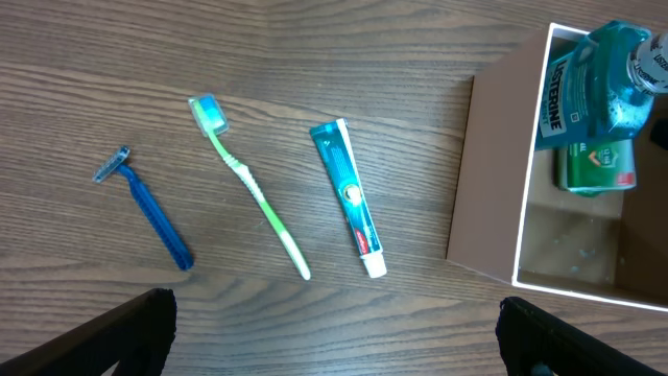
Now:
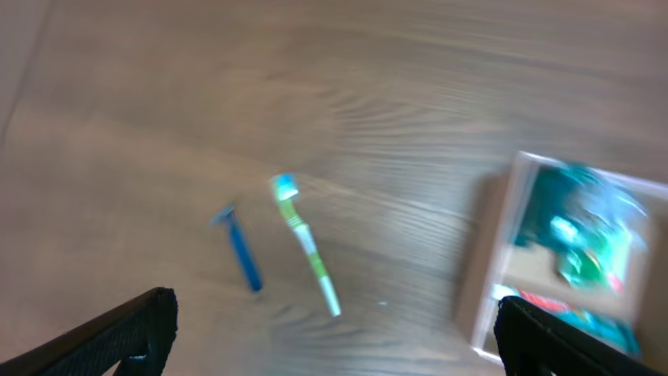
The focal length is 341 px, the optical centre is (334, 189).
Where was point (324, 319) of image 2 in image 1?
[289, 287]
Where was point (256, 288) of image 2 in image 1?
[184, 265]
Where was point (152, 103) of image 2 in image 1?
out of view
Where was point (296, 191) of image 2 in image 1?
[222, 121]
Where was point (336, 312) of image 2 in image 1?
[306, 276]
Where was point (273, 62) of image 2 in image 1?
out of view
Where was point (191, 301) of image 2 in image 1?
[82, 301]
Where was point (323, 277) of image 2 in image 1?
[281, 233]
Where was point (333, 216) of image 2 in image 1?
[282, 149]
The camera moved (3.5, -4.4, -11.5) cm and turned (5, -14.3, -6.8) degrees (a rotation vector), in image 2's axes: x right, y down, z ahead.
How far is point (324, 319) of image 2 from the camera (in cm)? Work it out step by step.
Match in image 1: (289, 287)
Lens distortion: small
With the camera's turn undone = (289, 287) rotated by (-5, 14.3, 6.8) degrees = (361, 318)
Shift in x = 361 − 324 = 37 px
Pixels from centre = 361 − 334 = 27 px
Depth = (focal length × move right − pixels from centre × move ahead) ÷ shift = (341 × 3.5 − 27 × (-11.5)) ÷ 37 = (1193.5 − (-310.5)) ÷ 37 = 1504 ÷ 37 = 40.6 cm
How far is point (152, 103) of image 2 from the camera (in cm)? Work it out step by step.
Match in image 1: out of view, so can't triangulate
Estimated depth ≈ 48.6 cm
